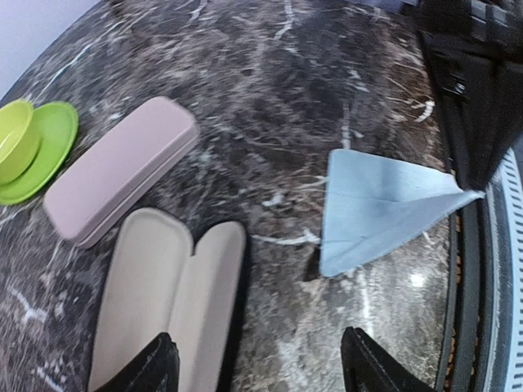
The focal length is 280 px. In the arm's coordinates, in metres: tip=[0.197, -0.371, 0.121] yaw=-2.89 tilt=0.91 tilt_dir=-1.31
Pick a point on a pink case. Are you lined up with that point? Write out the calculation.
Pink case: at (124, 163)
Spot straight below the gripper: (263, 340)
Offset right in the image ~ -0.119 m
Offset up in the image ~ 0.139 m
Image right, in the arm's axes = (cos(yaw), sin(yaw)) = (cos(-2.89), sin(-2.89)) = (-0.969, -0.249)
Image up, in the arm's axes = (-sin(yaw), cos(yaw)) = (0.249, -0.969)
Move = offset right * image right + offset up * image up = -0.119 * (-0.969, -0.249) + 0.139 * (0.249, -0.969) = (0.150, -0.105) m
Goal = tip + move = (0.197, -0.371) + (0.150, -0.105) = (0.347, -0.476) m
Distance to move = sqrt(0.150**2 + (-0.105)**2) = 0.183 m
Lined up (within 0.02 m)? 0.183 >= 0.02, so no
